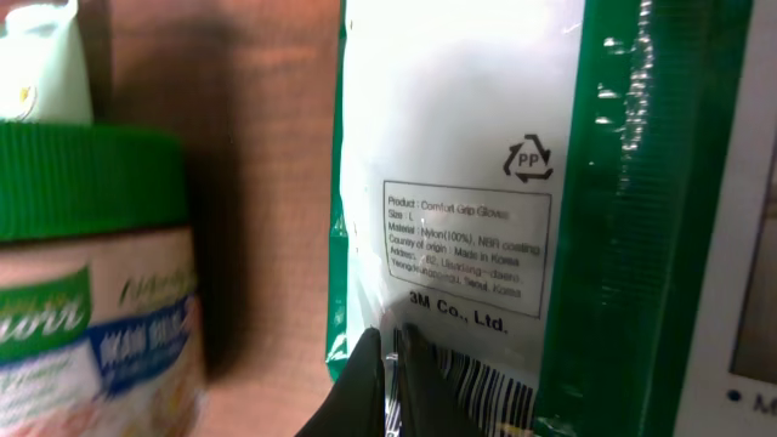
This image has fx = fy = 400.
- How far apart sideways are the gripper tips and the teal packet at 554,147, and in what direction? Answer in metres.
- Right by 0.033 m
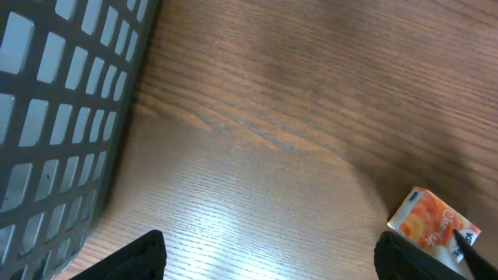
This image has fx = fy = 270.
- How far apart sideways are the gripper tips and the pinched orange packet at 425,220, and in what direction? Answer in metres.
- Right by 0.157 m
